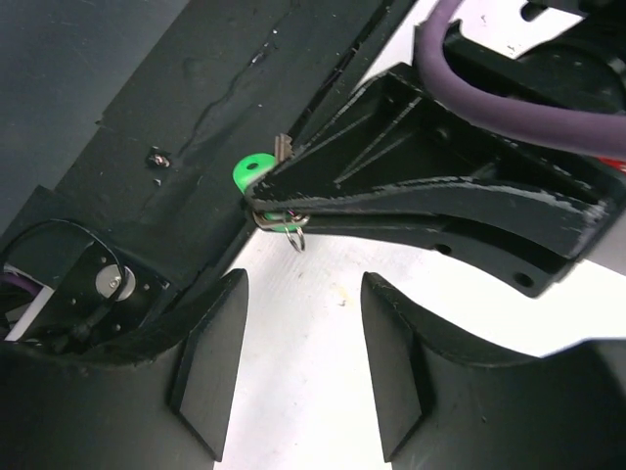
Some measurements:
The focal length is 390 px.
the point at (559, 99) camera depth (inches): 4.8
nearer the camera, the point at (317, 56) or the point at (585, 63): point at (585, 63)
camera depth of the point at (299, 229) (inches): 6.3
